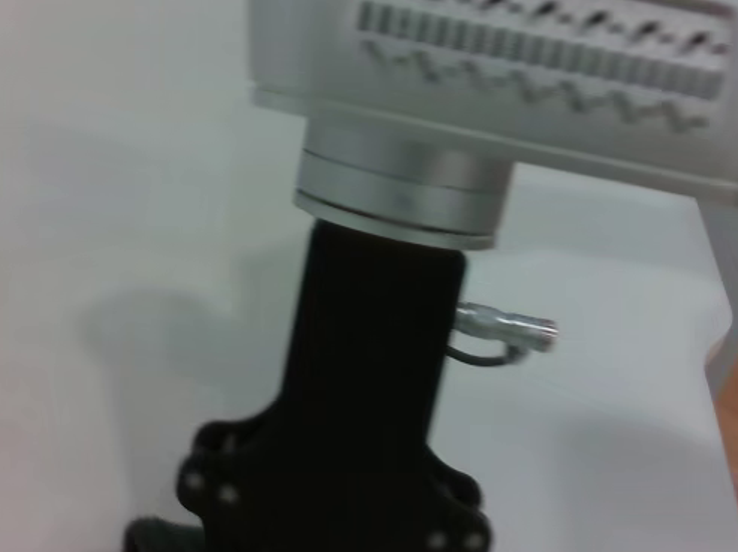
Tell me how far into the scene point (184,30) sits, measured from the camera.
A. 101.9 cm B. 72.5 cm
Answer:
B
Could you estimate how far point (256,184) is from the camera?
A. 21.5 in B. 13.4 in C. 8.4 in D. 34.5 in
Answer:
A
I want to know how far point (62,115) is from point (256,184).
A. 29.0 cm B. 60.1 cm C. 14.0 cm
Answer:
C
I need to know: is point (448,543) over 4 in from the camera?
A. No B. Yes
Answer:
B
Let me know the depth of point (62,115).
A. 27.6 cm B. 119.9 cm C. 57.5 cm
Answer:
C
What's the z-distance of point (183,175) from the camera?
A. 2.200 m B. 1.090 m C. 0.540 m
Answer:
C
